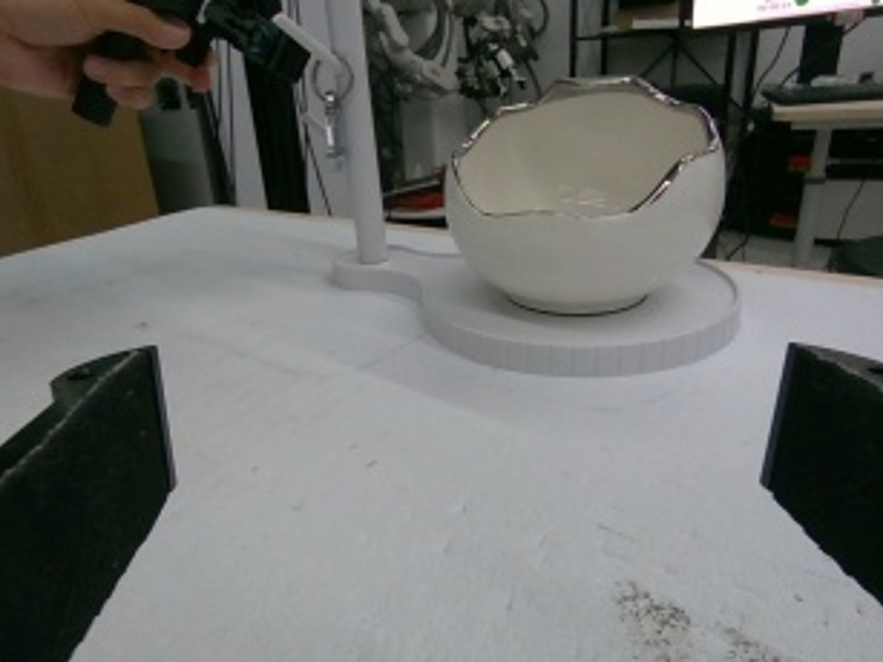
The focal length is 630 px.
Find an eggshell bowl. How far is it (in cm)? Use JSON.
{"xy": [588, 177], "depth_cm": 34.8}
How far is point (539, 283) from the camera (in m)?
0.290
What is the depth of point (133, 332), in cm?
37.9
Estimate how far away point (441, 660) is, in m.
0.153
